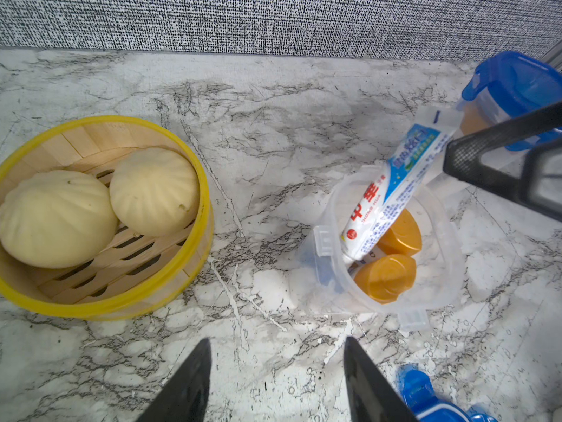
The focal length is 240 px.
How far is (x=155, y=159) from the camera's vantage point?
19.5 cm

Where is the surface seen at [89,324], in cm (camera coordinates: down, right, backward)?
(9.1, -16.3, -19.3)

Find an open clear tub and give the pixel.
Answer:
(439, 278)

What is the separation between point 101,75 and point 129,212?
0.728 feet

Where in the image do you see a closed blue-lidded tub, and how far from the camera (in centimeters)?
[519, 95], 19.4 centimeters

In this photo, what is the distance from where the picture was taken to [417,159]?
4.83 inches

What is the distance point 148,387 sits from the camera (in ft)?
0.61

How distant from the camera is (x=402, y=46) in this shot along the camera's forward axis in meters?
0.44

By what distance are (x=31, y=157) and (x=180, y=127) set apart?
0.462 feet

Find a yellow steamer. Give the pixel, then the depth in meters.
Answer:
(110, 305), 0.153 meters

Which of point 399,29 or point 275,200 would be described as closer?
point 275,200

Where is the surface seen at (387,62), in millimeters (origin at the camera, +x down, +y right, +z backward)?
(-241, 185, -420)

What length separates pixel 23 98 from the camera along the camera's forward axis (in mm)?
260

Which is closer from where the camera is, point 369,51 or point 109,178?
point 109,178

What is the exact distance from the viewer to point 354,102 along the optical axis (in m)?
0.37

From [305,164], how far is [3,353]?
1.054ft

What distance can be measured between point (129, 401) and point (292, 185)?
0.24 meters

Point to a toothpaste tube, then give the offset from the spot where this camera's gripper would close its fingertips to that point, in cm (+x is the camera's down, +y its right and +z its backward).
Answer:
(387, 193), offset (-6.0, 6.0, -3.3)

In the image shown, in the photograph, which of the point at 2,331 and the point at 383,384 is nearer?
the point at 383,384

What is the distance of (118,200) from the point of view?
7.23 inches

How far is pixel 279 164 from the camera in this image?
0.967 ft
